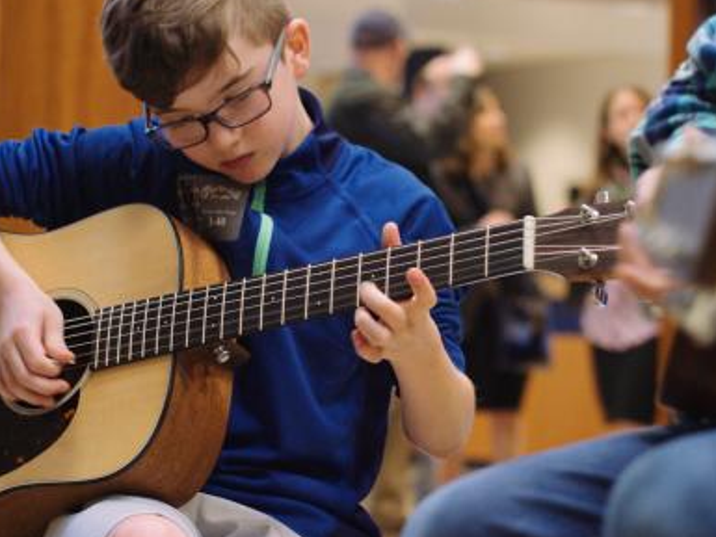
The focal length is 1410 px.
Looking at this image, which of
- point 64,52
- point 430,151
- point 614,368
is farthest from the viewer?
point 614,368

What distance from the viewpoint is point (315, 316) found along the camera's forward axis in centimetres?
175

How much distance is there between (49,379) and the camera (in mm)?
1850

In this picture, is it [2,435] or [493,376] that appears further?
[493,376]

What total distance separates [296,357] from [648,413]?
13.6 ft

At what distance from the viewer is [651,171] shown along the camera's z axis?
4.20 ft

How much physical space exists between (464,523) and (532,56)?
12.3m

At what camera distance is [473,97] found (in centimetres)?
551

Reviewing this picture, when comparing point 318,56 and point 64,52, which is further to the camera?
point 318,56

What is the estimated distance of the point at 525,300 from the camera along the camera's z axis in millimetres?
5575

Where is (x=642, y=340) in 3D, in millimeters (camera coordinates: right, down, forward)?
(1086, 277, 5446)

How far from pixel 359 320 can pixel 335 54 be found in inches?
420

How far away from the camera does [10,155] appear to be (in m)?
2.12

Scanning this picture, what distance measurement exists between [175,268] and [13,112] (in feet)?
4.05

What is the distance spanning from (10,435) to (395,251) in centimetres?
60

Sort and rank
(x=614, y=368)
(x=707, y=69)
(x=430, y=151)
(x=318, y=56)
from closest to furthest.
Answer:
1. (x=707, y=69)
2. (x=430, y=151)
3. (x=614, y=368)
4. (x=318, y=56)

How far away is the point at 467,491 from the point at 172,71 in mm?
757

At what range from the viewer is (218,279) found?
190cm

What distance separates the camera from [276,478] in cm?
186

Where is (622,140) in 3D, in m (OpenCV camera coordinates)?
(1.02, -0.49, 5.48)

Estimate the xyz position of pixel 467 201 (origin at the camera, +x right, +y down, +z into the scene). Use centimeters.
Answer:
(42, -25, 539)

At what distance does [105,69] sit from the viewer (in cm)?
298

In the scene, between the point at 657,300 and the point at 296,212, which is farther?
the point at 296,212
